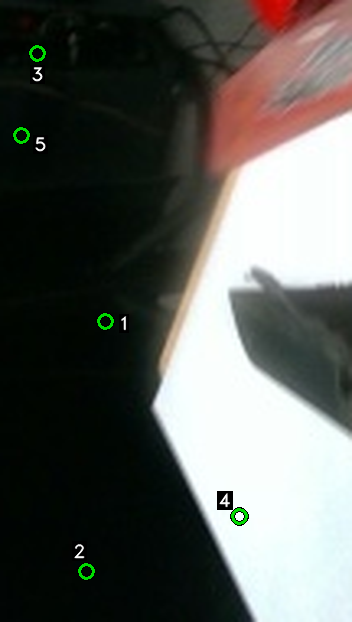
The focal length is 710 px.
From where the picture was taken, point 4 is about 0.71 m away.
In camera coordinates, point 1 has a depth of 1.89 m.
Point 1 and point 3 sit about 0.71 m from each other.
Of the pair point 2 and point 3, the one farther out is point 3.
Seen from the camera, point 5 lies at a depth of 1.58 m.
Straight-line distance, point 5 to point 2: 0.89 m.
